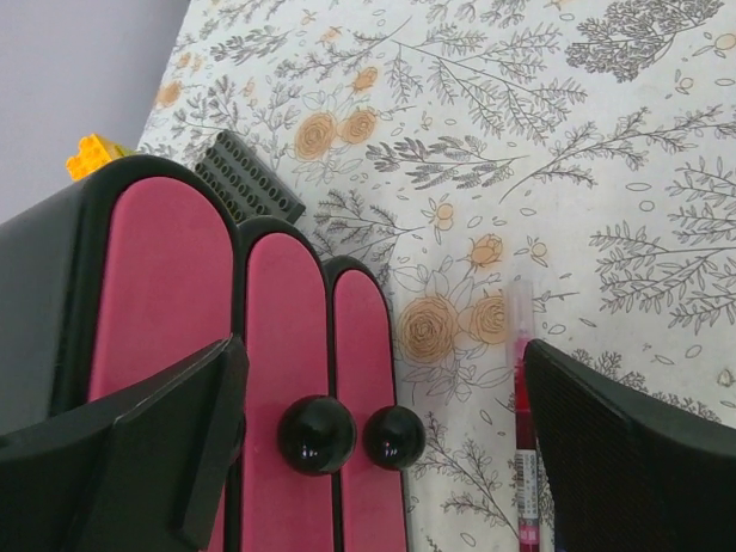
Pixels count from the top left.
Operator: Find the depth of the spot at pixel x=197, y=237. In cm, please. Return JSON.
Robot: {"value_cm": 18.9}
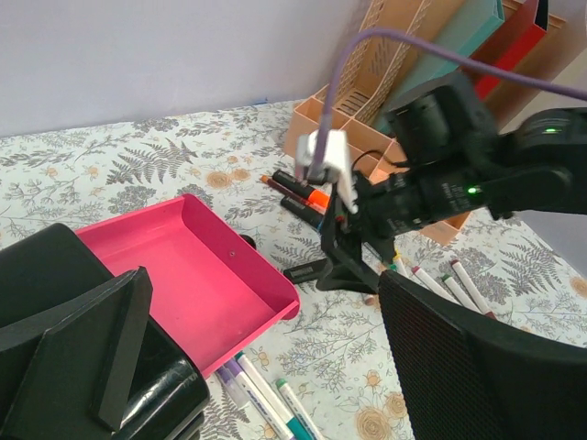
Operator: Find the depth of the spot at pixel x=112, y=321. In cm, please. Return JSON.
Robot: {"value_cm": 10.9}
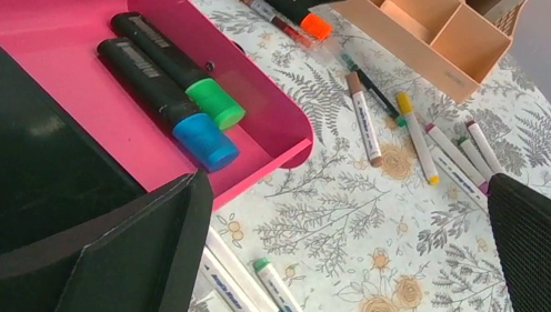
Operator: Find the depth of the spot at pixel x=134, y=89. In cm, please. Return JSON.
Robot: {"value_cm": 29.5}
